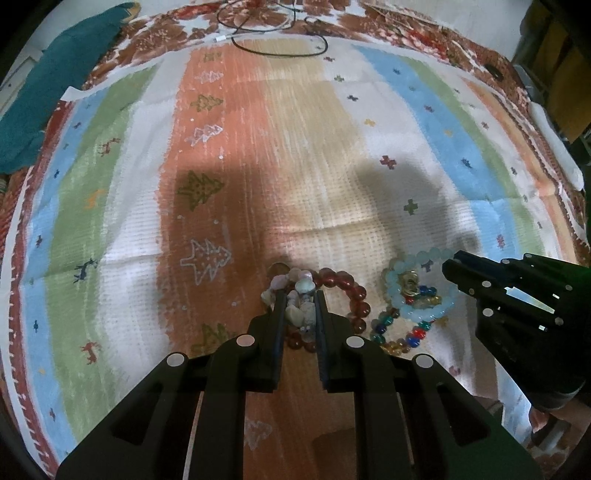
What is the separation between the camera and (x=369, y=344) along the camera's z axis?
7.2cm

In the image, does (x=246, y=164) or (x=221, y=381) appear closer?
(x=221, y=381)

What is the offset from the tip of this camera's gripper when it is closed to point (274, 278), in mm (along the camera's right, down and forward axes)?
(-17, -10, 25)

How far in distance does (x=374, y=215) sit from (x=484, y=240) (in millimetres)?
145

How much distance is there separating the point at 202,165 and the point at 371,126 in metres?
0.191

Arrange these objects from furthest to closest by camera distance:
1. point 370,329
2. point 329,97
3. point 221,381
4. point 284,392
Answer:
point 329,97 > point 370,329 > point 284,392 > point 221,381

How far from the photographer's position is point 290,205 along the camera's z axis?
19.0 centimetres

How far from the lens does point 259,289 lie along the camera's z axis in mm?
164

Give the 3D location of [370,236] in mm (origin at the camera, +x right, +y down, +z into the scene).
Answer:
(60, -6, 187)

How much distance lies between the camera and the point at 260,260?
172mm

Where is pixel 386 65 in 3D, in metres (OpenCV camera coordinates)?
(0.166, -0.338, 0.309)

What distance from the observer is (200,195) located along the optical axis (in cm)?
18.2

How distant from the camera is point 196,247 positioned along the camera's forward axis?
167 millimetres

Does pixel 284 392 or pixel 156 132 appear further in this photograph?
pixel 156 132

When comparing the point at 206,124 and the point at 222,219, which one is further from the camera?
the point at 206,124

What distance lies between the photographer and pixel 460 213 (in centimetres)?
20.1

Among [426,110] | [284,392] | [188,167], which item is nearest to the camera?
[284,392]

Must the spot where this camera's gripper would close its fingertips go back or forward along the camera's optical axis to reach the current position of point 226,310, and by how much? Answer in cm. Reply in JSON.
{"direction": "forward", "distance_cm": 2.4}

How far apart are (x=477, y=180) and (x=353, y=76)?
238 mm

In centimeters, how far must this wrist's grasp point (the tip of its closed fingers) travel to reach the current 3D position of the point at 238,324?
5.4

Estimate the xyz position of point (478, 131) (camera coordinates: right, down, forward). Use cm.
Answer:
(33.0, -20.7, 28.2)

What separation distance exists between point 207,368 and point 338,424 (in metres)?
0.134

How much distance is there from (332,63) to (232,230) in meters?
0.319

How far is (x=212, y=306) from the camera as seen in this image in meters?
0.154

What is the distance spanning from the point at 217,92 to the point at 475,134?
1.361ft

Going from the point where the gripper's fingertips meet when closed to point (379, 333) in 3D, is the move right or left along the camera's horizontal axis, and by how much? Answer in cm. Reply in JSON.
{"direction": "right", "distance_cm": 6.4}

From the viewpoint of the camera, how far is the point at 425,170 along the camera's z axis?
0.219 metres
